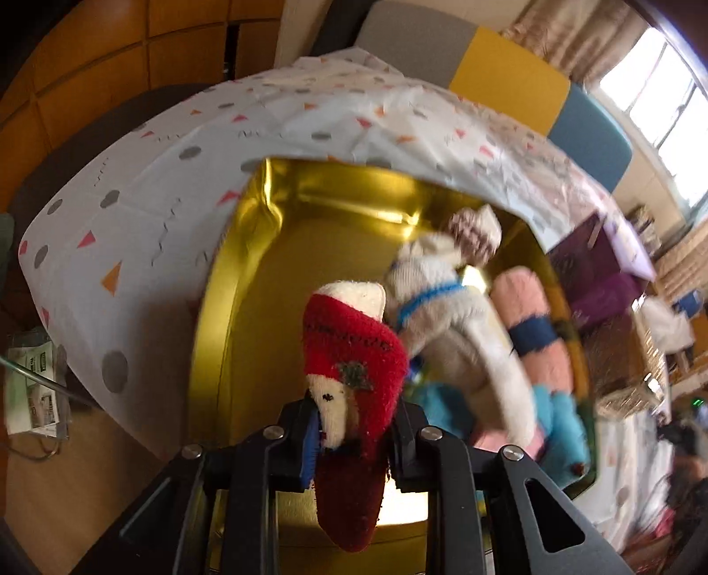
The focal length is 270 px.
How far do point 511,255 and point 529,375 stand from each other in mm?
147

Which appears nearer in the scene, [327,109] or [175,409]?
[175,409]

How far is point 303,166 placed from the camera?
209 millimetres

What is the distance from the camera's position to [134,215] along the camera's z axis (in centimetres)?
20.0

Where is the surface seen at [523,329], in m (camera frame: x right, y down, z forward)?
(0.142, 0.017, 0.193)

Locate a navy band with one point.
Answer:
(536, 336)

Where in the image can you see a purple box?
[598, 266]

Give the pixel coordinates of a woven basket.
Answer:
[633, 367]

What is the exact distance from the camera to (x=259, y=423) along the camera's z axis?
0.15 metres

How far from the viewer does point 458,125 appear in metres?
0.42

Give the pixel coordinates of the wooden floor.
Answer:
(58,487)

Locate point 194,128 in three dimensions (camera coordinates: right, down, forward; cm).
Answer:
(-24.0, -27.3, 29.2)

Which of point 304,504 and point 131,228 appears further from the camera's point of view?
point 131,228

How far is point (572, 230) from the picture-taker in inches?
9.30

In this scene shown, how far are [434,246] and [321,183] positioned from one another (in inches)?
4.53

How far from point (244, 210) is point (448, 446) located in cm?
18.4

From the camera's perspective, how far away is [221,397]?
0.481 ft

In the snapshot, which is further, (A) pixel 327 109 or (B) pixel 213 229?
(A) pixel 327 109

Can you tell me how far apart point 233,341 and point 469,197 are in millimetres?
241

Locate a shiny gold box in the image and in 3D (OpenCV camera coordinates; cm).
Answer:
[275, 274], at (-5.8, -2.5, 19.9)

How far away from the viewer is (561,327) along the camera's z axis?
19.4 cm

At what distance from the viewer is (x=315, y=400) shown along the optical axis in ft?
0.30
